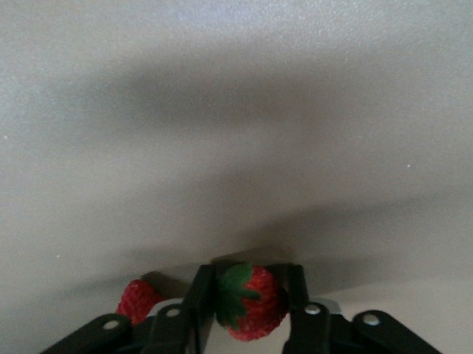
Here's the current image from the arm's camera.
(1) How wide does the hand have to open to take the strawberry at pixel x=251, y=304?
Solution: 2.9 centimeters
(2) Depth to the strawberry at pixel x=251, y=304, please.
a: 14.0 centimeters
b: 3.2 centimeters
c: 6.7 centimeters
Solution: a: 14.0 centimeters
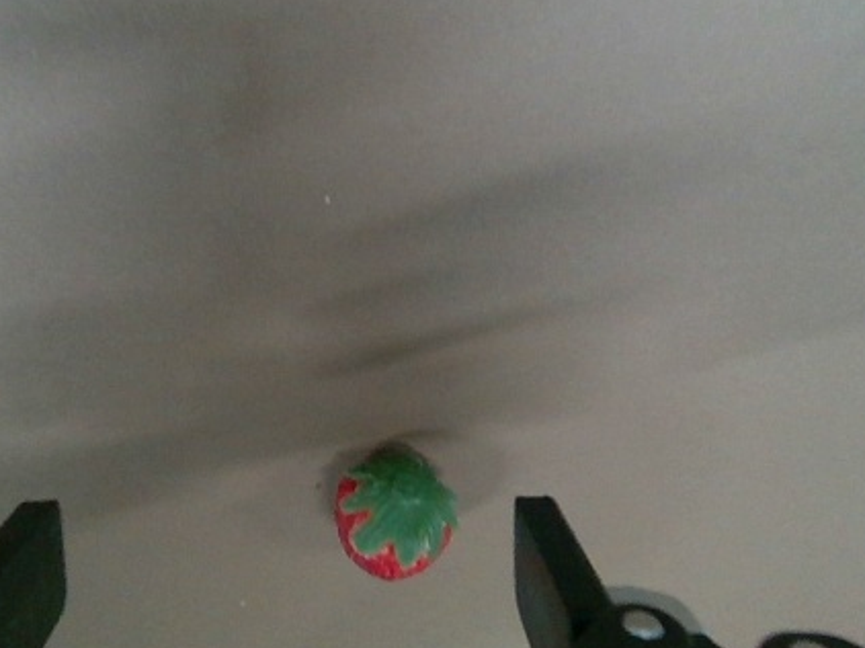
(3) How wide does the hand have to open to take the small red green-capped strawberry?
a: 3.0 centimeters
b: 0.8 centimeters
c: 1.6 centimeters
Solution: a: 3.0 centimeters
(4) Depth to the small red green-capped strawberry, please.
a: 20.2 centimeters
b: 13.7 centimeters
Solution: a: 20.2 centimeters
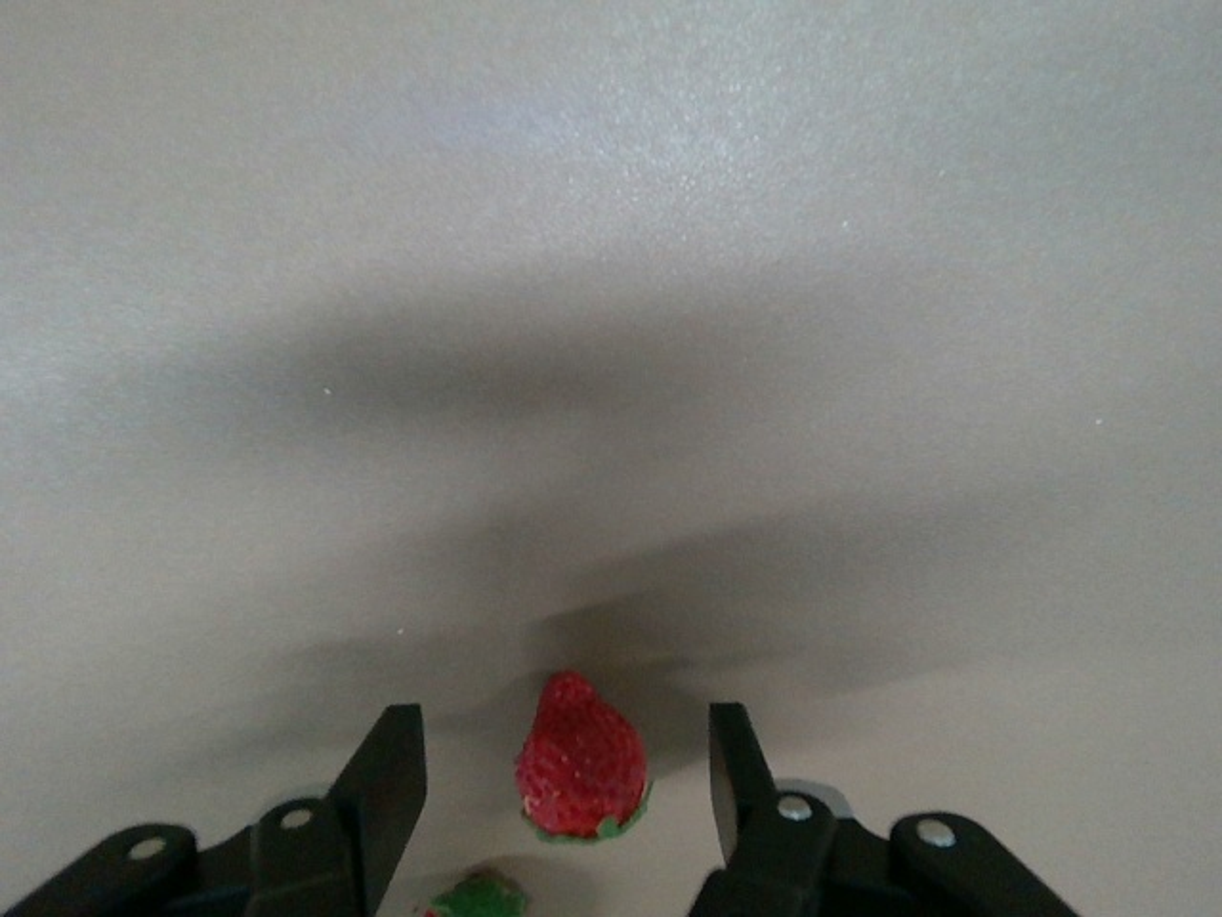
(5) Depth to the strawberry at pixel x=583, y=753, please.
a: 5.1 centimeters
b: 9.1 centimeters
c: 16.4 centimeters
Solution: c: 16.4 centimeters
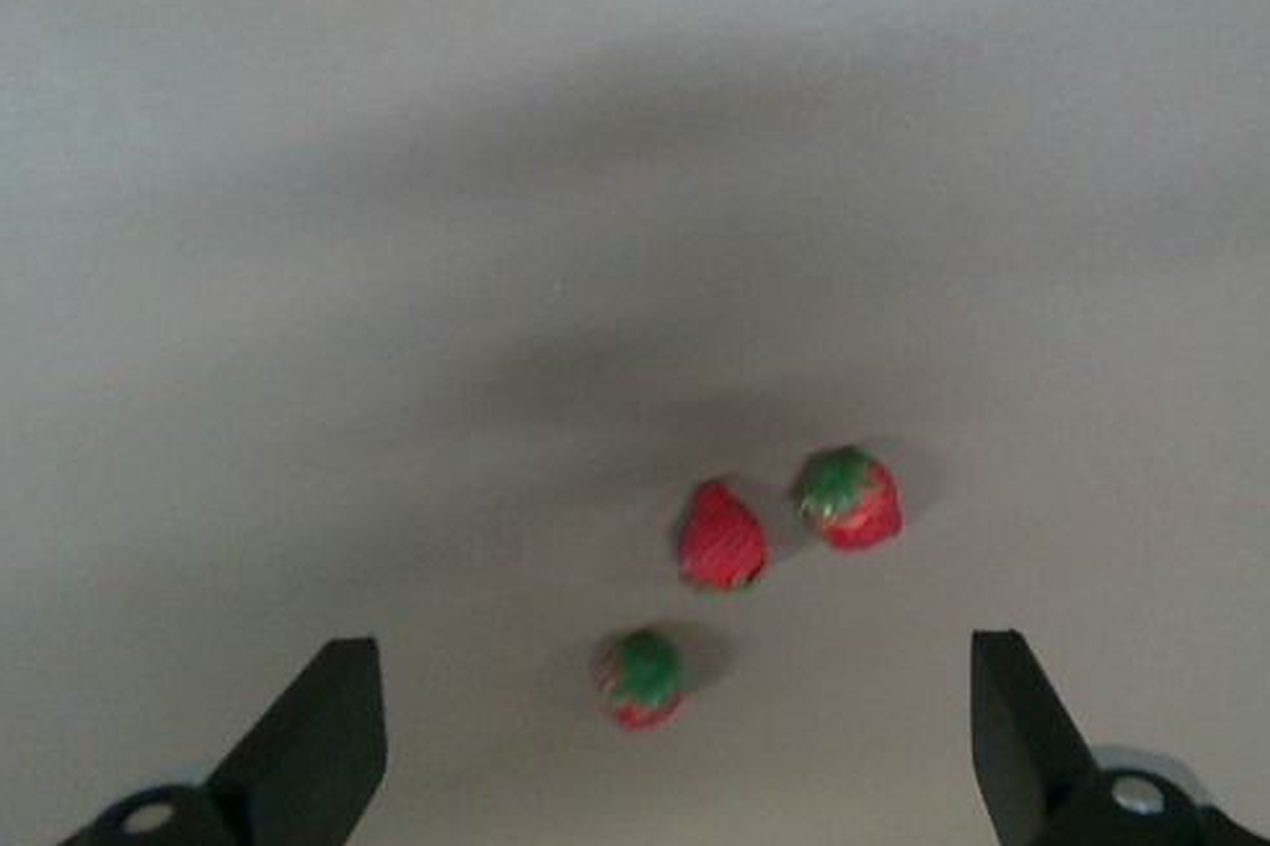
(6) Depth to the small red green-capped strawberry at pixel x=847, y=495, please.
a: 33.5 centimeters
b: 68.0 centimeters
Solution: a: 33.5 centimeters
